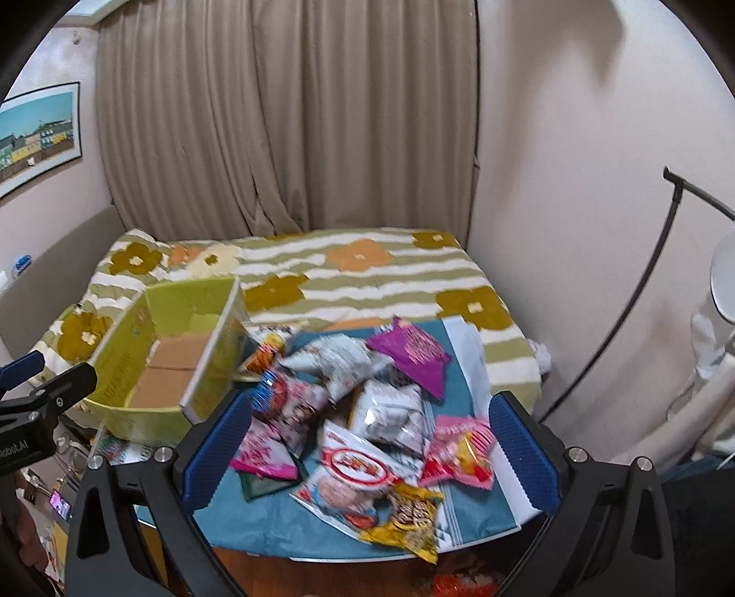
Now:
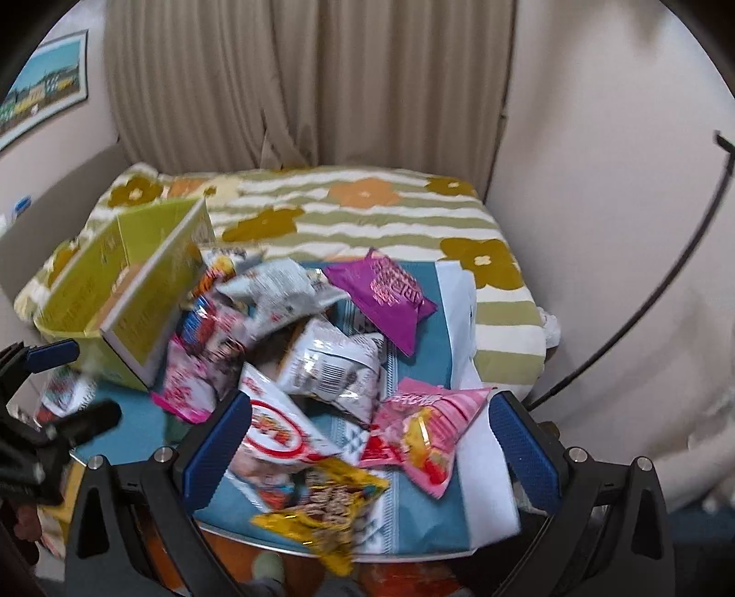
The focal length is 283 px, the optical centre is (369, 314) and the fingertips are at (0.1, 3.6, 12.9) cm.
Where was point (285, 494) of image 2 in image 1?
[372, 515]
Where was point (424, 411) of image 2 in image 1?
[467, 434]
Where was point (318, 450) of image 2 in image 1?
[398, 475]
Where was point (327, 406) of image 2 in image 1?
[389, 445]
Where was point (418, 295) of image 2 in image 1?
[441, 351]
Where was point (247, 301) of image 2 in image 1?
[313, 372]
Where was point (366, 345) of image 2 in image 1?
[412, 395]
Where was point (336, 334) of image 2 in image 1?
[390, 390]
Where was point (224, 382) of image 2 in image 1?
[297, 439]
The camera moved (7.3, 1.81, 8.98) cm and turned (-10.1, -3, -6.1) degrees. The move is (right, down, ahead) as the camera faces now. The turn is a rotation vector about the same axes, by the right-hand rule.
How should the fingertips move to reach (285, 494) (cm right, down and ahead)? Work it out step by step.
Same point in image 1: (372, 515)
Lens distortion: too large to triangulate
Depth by eye ≈ 20.9 cm
Right of the camera ≈ -7.6 cm
Down from the camera ≈ 16.2 cm
From the fingertips = (right, down, depth) - fingertips = (-7.6, 16.2, 20.9) - (0.1, 3.6, 12.9) = (-7.7, 12.6, 8.0) cm
Would the fingertips close on that exact spot? no
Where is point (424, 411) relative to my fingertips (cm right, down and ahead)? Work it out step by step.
Same point in image 1: (467, 434)
Lens distortion: too large to triangulate
Depth by eye ≈ 22.1 cm
Right of the camera ≈ 4.5 cm
Down from the camera ≈ 8.0 cm
From the fingertips = (right, down, depth) - fingertips = (4.5, 8.0, 22.1) - (0.1, 3.6, 12.9) = (4.4, 4.4, 9.2) cm
Would the fingertips close on that exact spot? no
